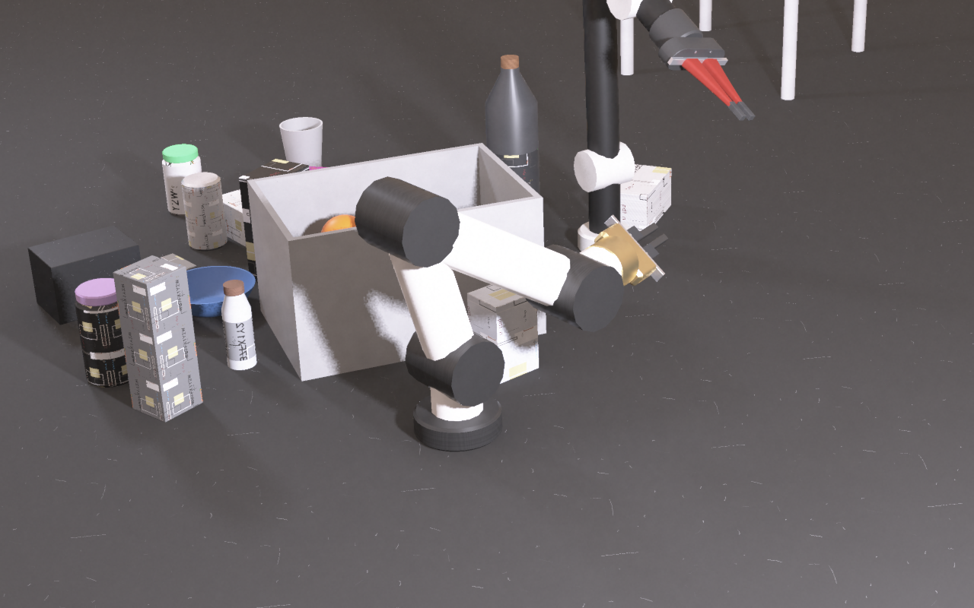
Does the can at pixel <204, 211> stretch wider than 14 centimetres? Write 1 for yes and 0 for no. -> 0
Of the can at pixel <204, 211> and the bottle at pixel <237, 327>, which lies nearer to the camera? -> The bottle
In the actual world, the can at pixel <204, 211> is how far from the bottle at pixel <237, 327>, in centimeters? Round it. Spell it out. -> Forty-six centimetres
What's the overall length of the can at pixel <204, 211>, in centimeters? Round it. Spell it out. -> Thirteen centimetres
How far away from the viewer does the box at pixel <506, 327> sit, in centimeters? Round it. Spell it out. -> Two hundred thirty-seven centimetres
